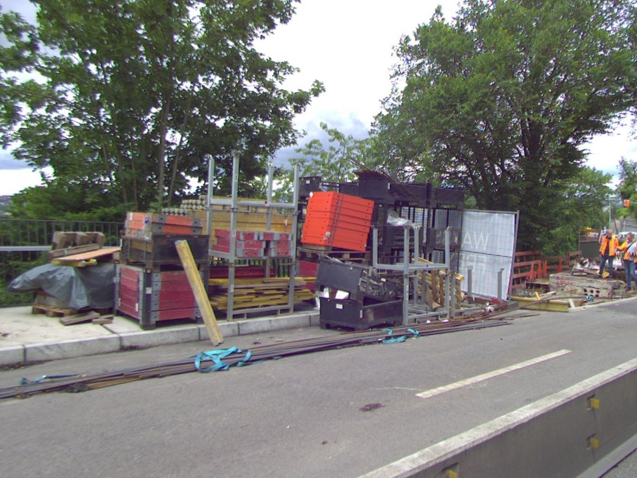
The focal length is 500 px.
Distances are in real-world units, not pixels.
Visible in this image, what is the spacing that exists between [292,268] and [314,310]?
2.68ft

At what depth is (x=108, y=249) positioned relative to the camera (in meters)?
7.99

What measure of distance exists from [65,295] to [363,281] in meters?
4.33

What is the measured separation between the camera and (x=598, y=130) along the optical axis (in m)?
21.8

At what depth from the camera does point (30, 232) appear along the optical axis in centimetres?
990

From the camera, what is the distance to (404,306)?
27.5 ft

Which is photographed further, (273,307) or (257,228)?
(257,228)

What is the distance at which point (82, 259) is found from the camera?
23.6ft

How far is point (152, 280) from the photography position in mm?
6771

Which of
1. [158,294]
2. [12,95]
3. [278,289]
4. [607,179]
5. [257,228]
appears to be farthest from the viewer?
[607,179]

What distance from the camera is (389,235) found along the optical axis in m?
9.75

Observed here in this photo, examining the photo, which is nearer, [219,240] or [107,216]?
[219,240]

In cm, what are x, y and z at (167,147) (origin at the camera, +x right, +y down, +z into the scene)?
(-364, -214, 1235)

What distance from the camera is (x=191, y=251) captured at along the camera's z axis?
698 cm

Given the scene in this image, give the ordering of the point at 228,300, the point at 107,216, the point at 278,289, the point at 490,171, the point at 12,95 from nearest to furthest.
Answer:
the point at 228,300 < the point at 278,289 < the point at 107,216 < the point at 12,95 < the point at 490,171

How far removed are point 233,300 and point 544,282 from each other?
46.1 ft

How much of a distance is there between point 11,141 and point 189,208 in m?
5.11

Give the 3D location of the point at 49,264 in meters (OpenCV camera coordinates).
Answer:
(-3.85, 0.35, 7.41)

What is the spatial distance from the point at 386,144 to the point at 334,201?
1488cm

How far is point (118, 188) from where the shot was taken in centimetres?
1096

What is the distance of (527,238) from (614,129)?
25.9 ft

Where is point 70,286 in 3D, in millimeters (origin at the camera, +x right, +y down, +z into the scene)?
(-3405, 625, 7097)

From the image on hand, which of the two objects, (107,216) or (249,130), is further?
(249,130)
